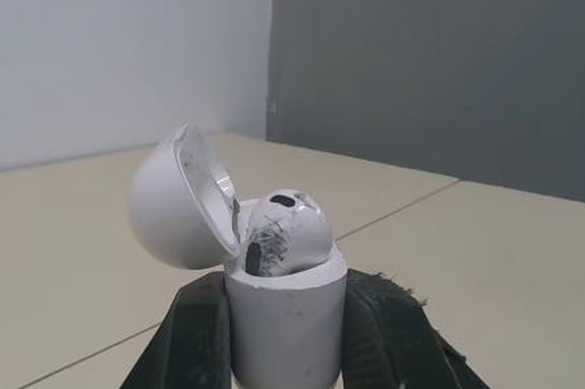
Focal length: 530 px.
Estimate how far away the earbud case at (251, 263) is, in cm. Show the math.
Physical size ≈ 4.7 cm
Edges: (166, 138), (333, 385)
Size in the image = √((333 − 166)² + (385 − 138)²) = 298 px
Depth = focal length × physical size / size in the image = 530 × 4.7 / 298 = 8.4 cm
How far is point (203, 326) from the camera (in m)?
0.071
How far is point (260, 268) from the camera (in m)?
0.080
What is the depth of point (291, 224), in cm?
8.0
